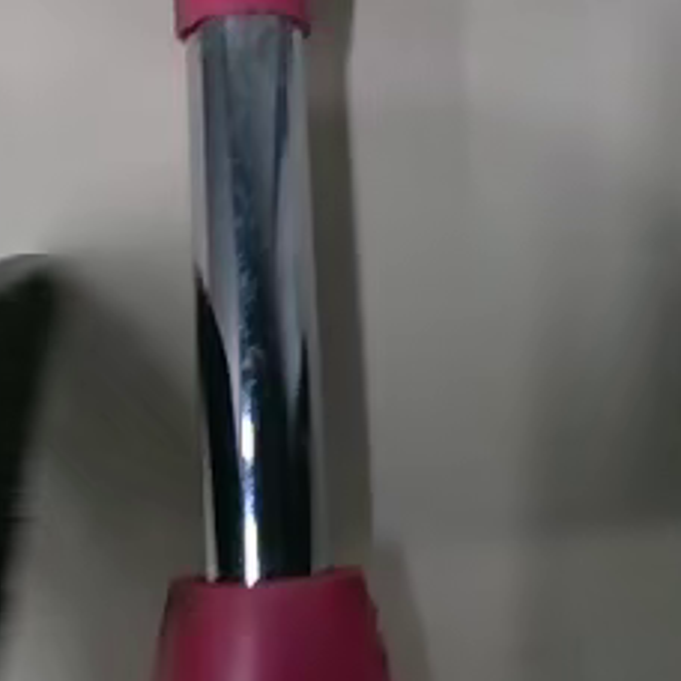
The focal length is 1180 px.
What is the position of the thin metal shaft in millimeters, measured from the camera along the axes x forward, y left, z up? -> 94, 4, 12
